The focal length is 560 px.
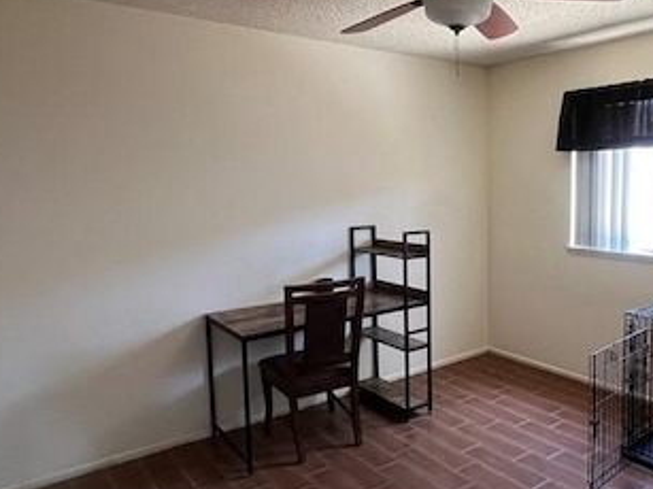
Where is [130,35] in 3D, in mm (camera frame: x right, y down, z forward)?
(-987, -1123, 3264)

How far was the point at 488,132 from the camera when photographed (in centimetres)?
456

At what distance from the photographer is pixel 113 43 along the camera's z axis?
10.6 feet

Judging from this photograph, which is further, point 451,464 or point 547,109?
point 547,109

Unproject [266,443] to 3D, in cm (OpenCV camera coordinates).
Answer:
(-30, 118, 347)

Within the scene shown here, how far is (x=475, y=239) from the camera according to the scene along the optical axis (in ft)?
15.1

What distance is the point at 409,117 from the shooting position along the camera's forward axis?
417cm

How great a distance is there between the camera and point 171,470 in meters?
3.25

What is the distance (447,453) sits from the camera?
120 inches

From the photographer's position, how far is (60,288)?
3225 millimetres

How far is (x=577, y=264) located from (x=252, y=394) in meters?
2.44

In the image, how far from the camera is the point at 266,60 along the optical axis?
3609 millimetres

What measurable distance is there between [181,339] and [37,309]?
722 millimetres

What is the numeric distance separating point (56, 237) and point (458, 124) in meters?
2.87

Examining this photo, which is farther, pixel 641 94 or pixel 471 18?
pixel 641 94

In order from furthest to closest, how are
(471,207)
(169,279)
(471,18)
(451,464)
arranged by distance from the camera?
(471,207), (169,279), (451,464), (471,18)

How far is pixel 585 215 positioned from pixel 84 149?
3.23 metres

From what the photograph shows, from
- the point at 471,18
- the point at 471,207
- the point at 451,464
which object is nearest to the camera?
the point at 471,18

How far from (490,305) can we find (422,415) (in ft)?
4.85

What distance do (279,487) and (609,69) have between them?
3302 millimetres

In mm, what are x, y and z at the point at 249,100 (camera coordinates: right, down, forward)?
(-418, -882, 3584)

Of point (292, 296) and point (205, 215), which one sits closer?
point (292, 296)

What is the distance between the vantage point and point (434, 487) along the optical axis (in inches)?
108
